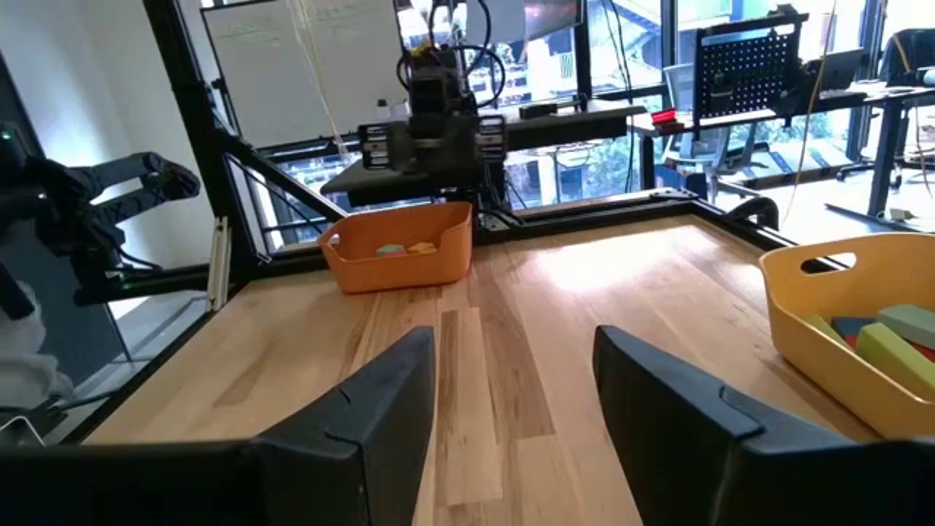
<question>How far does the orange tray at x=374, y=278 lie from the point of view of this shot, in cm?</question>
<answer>63 cm</answer>
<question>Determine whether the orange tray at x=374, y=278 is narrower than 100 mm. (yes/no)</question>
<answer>no</answer>
